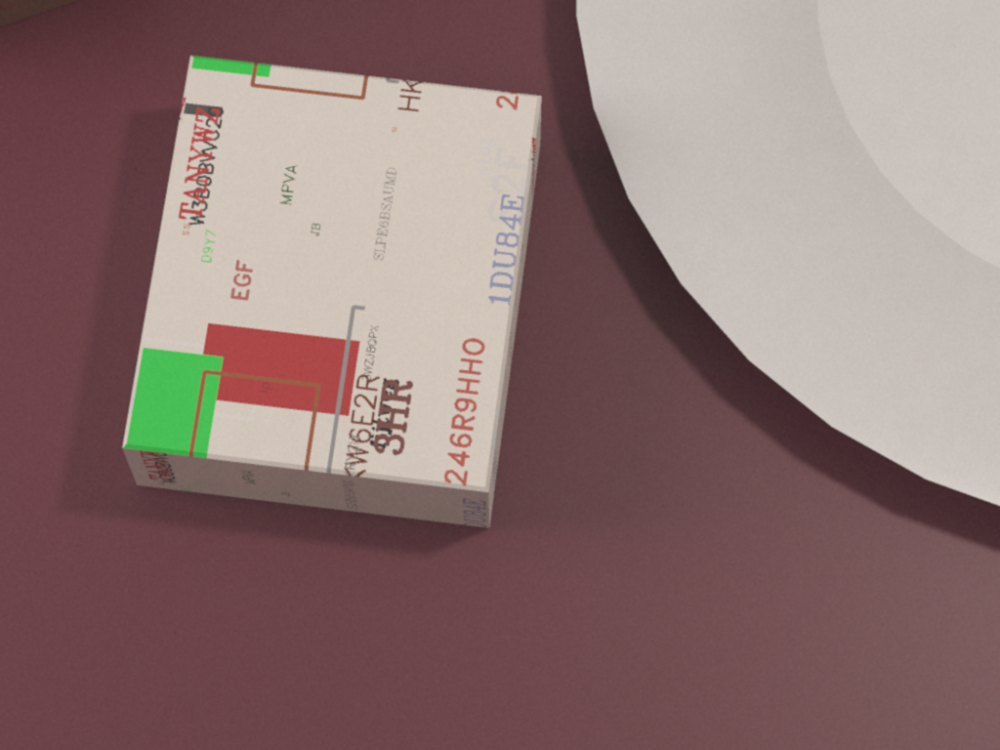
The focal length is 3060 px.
distance from camera to the box at (336, 292):
63.9 cm
point (864, 728) distance to camera:
63.8 cm
depth reading for point (119, 254):
67.2 cm
point (648, 146) z distance from camera:
66.4 cm
range point (942, 520) to the box at (336, 292):
13.8 cm
point (942, 520) distance from viewpoint:
65.2 cm
